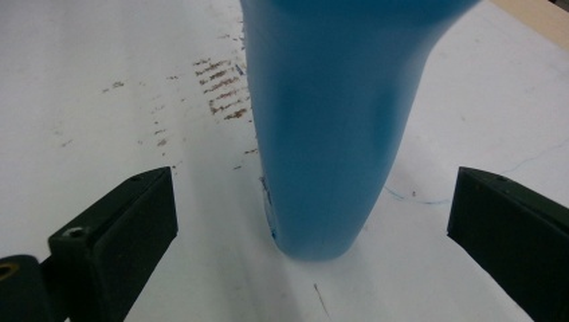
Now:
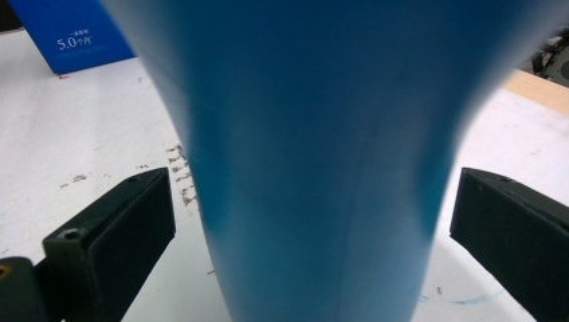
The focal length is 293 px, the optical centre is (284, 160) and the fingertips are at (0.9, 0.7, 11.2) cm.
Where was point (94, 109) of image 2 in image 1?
[120, 17]
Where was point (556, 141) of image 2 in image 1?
[552, 81]
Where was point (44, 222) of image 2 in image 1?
[96, 120]
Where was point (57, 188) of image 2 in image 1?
[100, 92]
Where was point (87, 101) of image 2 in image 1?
[111, 8]
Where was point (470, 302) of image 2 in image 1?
[435, 203]
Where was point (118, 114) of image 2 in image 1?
[143, 24]
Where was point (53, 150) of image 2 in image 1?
[88, 57]
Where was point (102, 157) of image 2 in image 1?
[135, 66]
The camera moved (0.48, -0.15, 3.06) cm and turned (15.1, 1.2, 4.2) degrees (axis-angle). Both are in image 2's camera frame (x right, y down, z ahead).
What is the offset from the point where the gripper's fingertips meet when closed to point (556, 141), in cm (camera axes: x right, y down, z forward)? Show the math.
In image 1: (552, 81)
Lens distortion: small
Without the rotation = (552, 81) rotated by (-15.1, -1.2, -4.2) degrees = (527, 143)
Disparity in x = 527 − 556 = -29 px
Pixels from centre = 527 − 284 = 243 px
Depth = (focal length × move right − pixels from centre × move ahead) ÷ disparity = (293 × 0.48 − 243 × 3.06) ÷ (-29) = (140.64 − 743.58) ÷ (-29) = -602.94 ÷ (-29) = 20.8 cm
Right of the camera ≈ 19.5 cm
Down from the camera ≈ -1.4 cm
Offset = (right, down, depth) − fingertips = (19.5, -1.4, 20.8) − (0.9, 0.7, 11.2) = (18.6, -2.1, 9.6) cm
Between the fingers? no
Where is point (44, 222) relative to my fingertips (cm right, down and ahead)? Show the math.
In image 1: (96, 120)
Lens distortion: small
Without the rotation = (96, 120) rotated by (-15.1, -1.2, -4.2) degrees = (87, 212)
Disparity in x = 87 − 44 = 43 px
Pixels from centre = 87 − 284 = -197 px
Depth = (focal length × move right − pixels from centre × move ahead) ÷ disparity = (293 × 0.48 − (-197) × 3.06) ÷ 43 = (140.64 − (-602.82)) ÷ 43 = 743.46 ÷ 43 = 17.3 cm
Right of the camera = (x − centre x) × depth ÷ focal length = (44 − 284) × 17.3 ÷ 293 = -14.2 cm
Down from the camera = (y − centre y) × depth ÷ focal length = (222 − 160) × 17.3 ÷ 293 = 3.7 cm
Offset = (right, down, depth) − fingertips = (-14.2, 3.7, 17.3) − (0.9, 0.7, 11.2) = (-15.1, 3.0, 6.1) cm
Between the fingers? no
